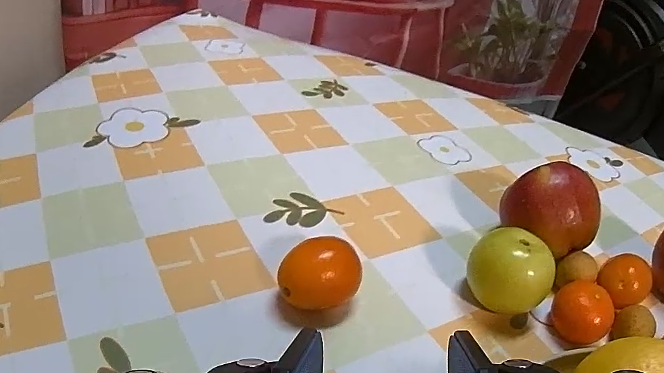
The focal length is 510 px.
**Question:** What's the minimum gripper opening that fits around the green apple at pixel (512, 266)?
Options: 2.3 cm | 1.1 cm | 4.6 cm
**Answer:** 4.6 cm

**Question:** Say how far the exercise bike at pixel (621, 94) is from the green apple at pixel (512, 266).
Options: 122.6 cm | 199.9 cm | 75.2 cm
**Answer:** 122.6 cm

